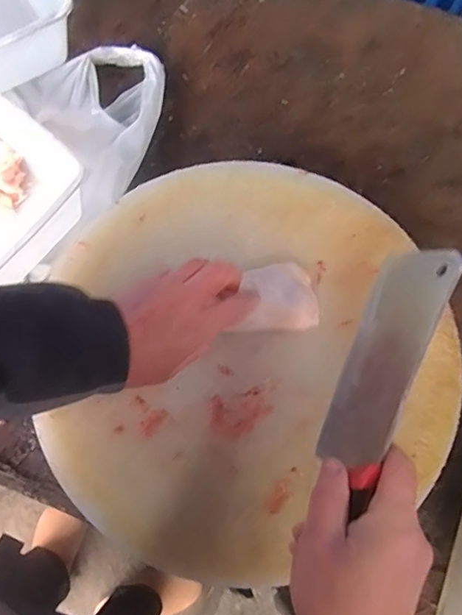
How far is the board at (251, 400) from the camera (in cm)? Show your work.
Endpoints: (34, 419), (458, 416)
True size ≈ 41.0 cm
Size in pixels = √((458 − 34)² + (419 − 416)²) = 424 px
Focal length ≈ 530 px
Distance = focal length × true size ÷ size in pixels = 530 × 41.0 ÷ 424 = 51.2 cm
